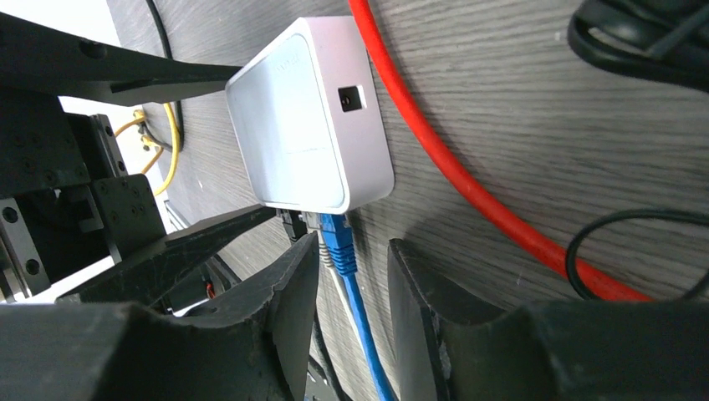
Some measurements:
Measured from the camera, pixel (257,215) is 8 inches away.
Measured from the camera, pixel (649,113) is 3 inches away.
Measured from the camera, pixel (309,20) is 5 inches away.
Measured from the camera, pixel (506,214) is 4 inches away.
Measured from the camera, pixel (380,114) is 5 inches away.
